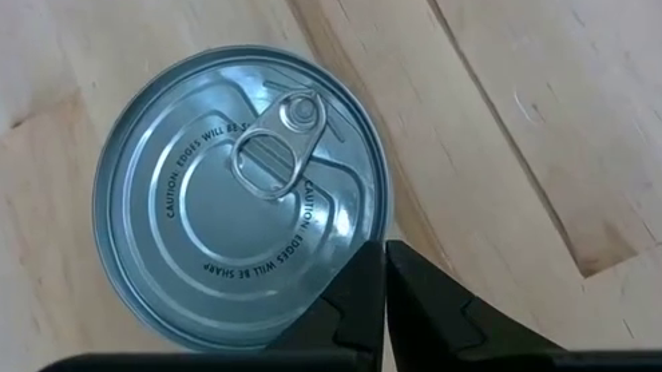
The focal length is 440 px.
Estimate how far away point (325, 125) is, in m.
0.12
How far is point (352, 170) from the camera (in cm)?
12.4
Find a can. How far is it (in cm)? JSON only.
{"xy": [241, 201], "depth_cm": 12.3}
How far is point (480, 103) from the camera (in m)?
0.14
